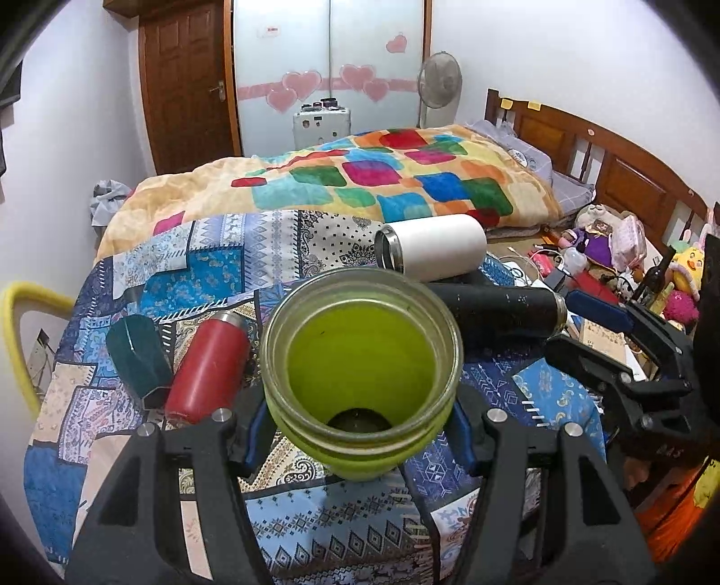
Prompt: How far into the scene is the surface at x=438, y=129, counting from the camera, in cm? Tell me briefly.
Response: Looks like 110.1 centimeters.

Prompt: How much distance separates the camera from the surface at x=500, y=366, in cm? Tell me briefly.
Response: The depth is 26.4 centimeters.

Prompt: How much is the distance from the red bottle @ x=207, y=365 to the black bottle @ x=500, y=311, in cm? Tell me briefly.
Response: They're about 27.7 centimeters apart.

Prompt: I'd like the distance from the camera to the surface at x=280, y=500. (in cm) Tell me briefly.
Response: It's about 16.3 centimeters away.

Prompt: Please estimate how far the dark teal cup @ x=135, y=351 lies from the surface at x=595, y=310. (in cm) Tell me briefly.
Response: Close to 40.0 centimeters.

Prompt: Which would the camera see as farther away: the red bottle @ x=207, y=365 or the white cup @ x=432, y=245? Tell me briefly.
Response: The white cup lies farther out.

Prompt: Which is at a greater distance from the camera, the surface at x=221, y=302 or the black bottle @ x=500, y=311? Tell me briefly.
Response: It would be the surface at x=221, y=302.

